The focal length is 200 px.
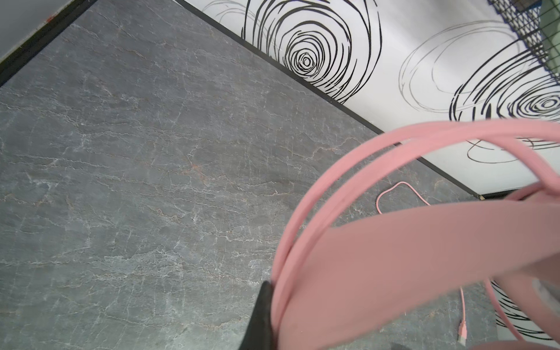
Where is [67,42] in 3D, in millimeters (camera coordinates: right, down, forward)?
(-331, -200, 307)

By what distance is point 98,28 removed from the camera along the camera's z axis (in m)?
0.330

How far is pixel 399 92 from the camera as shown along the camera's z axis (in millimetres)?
475

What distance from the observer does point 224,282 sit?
30.5cm

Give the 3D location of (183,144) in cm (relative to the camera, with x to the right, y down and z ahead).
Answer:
(-16.2, -5.4, 33.4)

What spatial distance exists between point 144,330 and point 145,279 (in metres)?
0.058

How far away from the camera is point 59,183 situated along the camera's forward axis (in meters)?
0.260

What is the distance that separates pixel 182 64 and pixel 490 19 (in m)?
0.541

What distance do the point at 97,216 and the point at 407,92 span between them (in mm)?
642

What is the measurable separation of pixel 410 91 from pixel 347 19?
0.718 feet

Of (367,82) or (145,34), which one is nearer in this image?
(145,34)

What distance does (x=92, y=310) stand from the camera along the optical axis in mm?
241

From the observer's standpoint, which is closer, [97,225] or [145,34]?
[97,225]

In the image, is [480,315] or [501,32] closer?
[501,32]

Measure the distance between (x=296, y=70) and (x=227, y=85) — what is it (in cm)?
20.0

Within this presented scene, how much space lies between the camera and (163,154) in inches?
12.51

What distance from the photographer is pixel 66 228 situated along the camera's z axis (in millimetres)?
252

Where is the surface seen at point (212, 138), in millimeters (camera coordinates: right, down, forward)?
(-119, -68, 356)

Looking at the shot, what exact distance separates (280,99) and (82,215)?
0.384 meters

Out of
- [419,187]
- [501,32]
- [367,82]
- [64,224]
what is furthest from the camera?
[419,187]

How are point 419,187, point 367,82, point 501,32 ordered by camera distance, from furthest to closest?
point 419,187
point 367,82
point 501,32

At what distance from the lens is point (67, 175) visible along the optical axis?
265 mm

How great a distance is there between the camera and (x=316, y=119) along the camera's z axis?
1.523 ft
